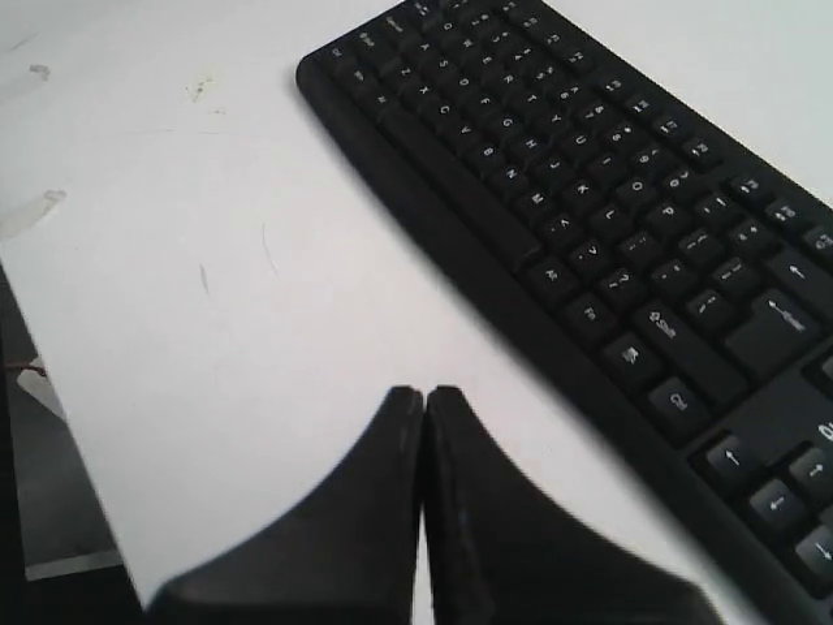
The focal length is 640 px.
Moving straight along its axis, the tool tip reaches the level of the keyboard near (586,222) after 180 mm.
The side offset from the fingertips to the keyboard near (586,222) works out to 77 mm right.
